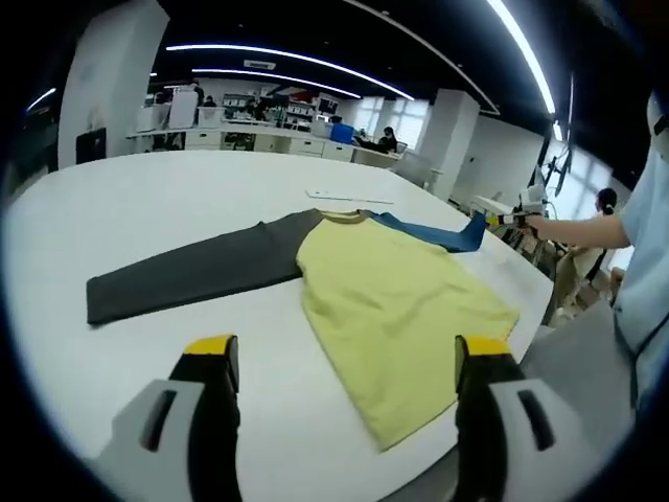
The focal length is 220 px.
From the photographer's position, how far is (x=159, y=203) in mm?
355

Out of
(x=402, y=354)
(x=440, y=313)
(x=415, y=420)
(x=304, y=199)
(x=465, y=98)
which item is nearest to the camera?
(x=415, y=420)

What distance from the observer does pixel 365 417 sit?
15.4cm

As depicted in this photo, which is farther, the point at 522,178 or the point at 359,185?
the point at 522,178

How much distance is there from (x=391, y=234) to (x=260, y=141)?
15.323 ft

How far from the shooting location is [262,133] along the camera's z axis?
203.7 centimetres

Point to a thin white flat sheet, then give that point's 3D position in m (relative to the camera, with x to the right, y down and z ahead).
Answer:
[349, 197], at (0.015, -0.144, 0.632)

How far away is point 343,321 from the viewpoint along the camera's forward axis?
24.6cm

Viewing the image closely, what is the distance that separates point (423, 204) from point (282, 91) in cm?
641.4

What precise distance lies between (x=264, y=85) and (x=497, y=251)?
6.701 meters

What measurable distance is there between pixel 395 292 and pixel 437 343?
98 millimetres

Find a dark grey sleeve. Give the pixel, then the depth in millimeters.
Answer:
(188, 272), 234 millimeters

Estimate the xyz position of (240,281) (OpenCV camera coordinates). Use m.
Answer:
(-0.130, 0.044, 0.253)

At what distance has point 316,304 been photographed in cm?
25.8

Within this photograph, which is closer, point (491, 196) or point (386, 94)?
point (491, 196)

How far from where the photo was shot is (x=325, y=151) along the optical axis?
2373mm

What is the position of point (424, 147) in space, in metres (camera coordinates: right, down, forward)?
(1.673, -2.051, 4.050)

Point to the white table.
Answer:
(156, 199)

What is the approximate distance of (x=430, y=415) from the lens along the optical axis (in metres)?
0.160

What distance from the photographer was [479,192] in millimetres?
4112

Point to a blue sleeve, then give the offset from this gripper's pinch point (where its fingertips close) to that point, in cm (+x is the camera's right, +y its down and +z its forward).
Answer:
(434, 233), offset (23.9, -8.5, 42.2)
